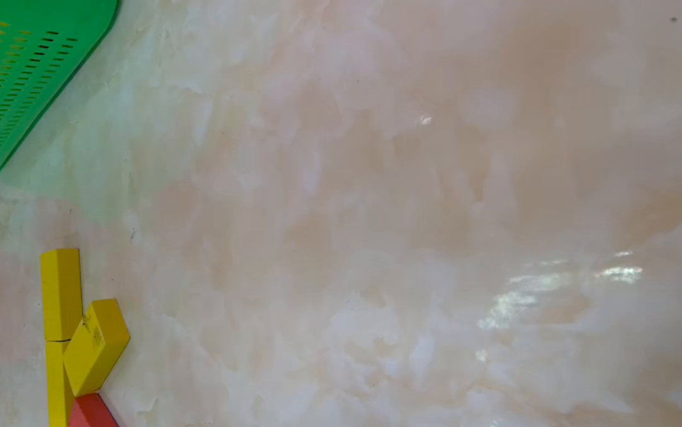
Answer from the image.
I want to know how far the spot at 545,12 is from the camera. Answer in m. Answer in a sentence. The spot at 545,12 lies at roughly 0.131 metres from the camera.
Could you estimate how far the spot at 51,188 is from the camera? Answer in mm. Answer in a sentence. Measured from the camera, the spot at 51,188 is 353 millimetres away.
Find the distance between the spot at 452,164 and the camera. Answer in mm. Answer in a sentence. The z-distance from the camera to the spot at 452,164 is 146 millimetres.
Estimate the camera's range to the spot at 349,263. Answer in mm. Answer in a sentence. The z-distance from the camera to the spot at 349,263 is 169 millimetres.
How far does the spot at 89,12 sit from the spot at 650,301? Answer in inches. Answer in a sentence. The 3D distance between the spot at 650,301 and the spot at 89,12 comes to 12.5 inches.
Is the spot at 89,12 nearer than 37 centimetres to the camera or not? Yes.
